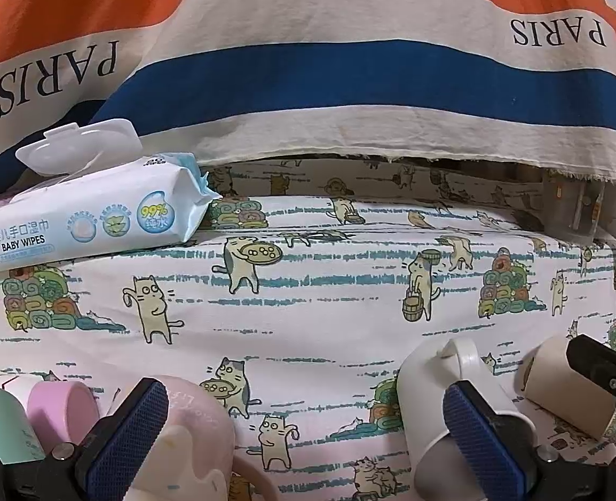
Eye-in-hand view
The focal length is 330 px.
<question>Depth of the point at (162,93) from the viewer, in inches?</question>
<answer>Somewhere near 9.2 in.</answer>
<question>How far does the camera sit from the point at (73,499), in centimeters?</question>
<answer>About 4.0 cm from the camera.</answer>
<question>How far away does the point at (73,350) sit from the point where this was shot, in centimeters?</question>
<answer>About 19.8 cm.</answer>
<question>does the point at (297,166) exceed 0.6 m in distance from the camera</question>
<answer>No.</answer>
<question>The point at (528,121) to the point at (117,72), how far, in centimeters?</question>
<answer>I get 41.9 cm.</answer>
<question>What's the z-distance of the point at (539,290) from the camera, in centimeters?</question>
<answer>Approximately 28.0 cm.</answer>
